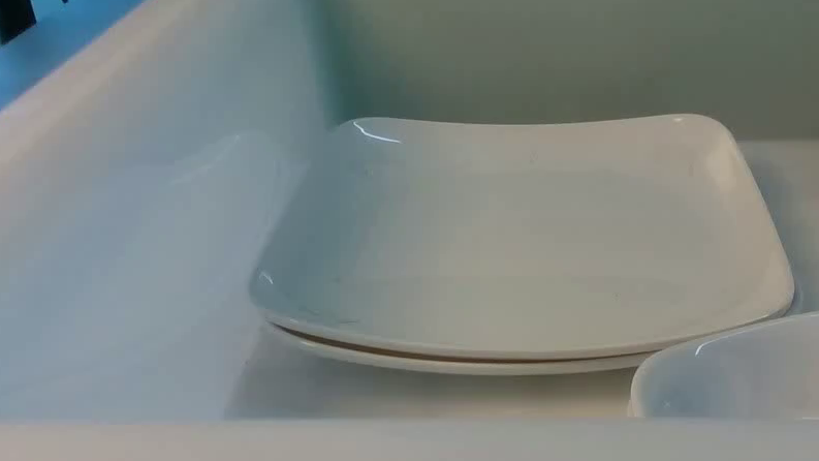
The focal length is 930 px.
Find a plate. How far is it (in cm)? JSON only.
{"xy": [491, 242], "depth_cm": 47.1}
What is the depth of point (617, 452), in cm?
13.2
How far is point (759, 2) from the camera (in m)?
0.546
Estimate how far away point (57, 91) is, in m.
0.296
